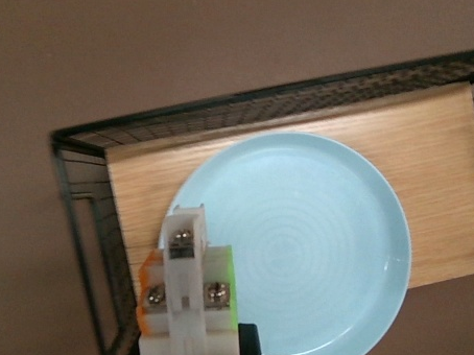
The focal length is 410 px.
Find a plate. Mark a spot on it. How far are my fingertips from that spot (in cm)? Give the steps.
Where the fingertips would meet: pixel (199, 347), depth ≈ 16.4 cm
Plate: pixel (305, 241), depth ≈ 30.8 cm
Forward = object depth - fingertip depth = 30.8 - 16.4 = 14.4 cm
Right of the fingertips ≈ 7.2 cm
Down from the fingertips ≈ -2.6 cm
Straight-line distance = sqrt(forward^2 + right^2 + down^2) = sqrt(14.4^2 + 7.2^2 + (-2.6)^2) = 16.3 cm
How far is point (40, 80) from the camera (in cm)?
44.2
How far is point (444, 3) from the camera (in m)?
0.472
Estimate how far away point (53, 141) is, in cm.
22.9
